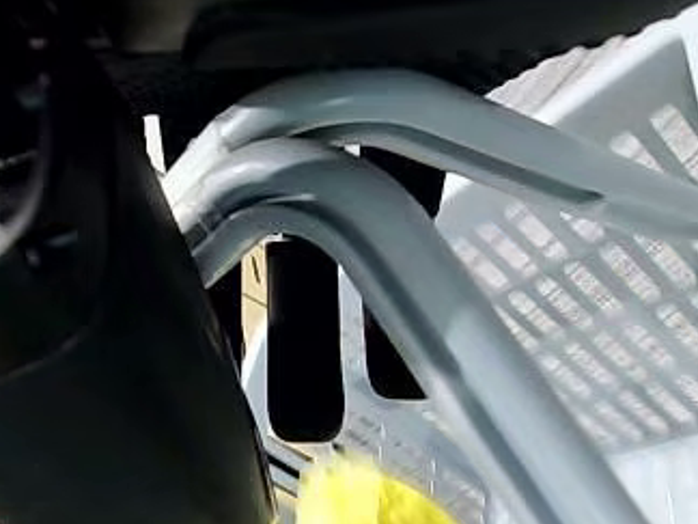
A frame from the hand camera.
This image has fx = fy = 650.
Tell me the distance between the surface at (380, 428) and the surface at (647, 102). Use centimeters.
21
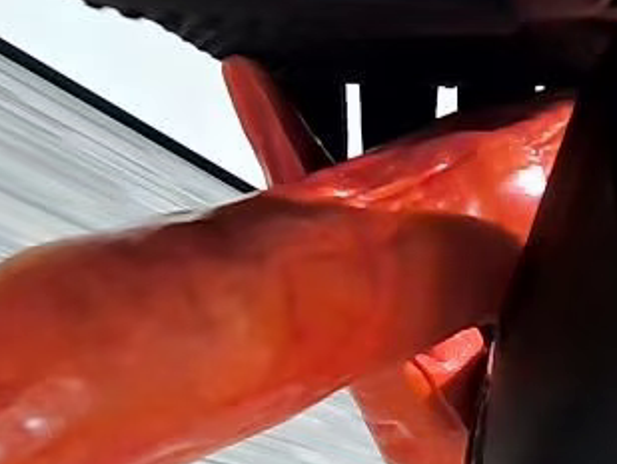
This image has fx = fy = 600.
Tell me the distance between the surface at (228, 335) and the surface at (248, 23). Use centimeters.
4
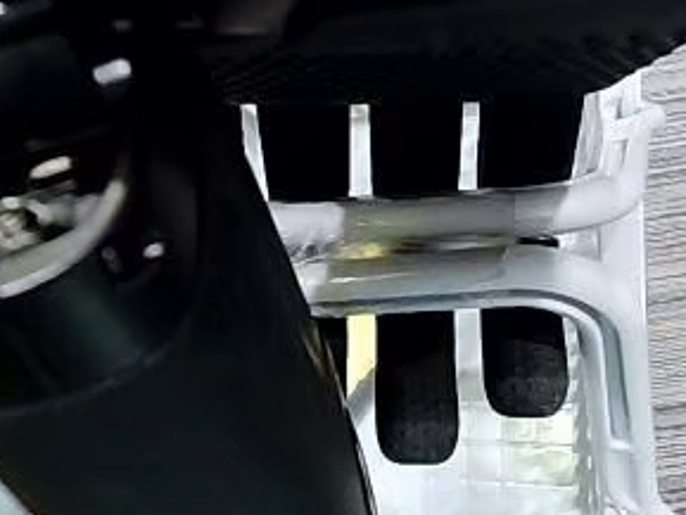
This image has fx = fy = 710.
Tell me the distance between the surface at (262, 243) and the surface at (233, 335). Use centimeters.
1
